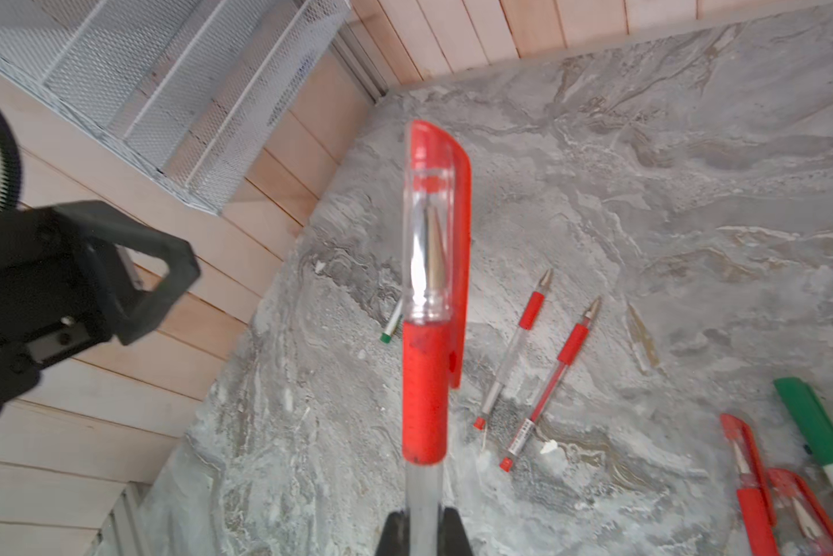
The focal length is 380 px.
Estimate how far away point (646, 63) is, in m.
0.36
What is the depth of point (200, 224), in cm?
57.5
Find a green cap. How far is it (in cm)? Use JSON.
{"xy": [803, 403], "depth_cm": 19.7}
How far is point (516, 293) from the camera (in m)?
0.34
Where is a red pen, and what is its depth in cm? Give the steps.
Position in the image: (573, 343)
Edge pixels: (502, 469), (600, 297)
Size in the image = sqrt((600 - 502)^2 + (469 - 297)^2) = 198 px
Physical size ≈ 13.9 cm
Distance from the camera = focal length * physical size / size in the image = 380 * 13.9 / 198 = 26.7 cm
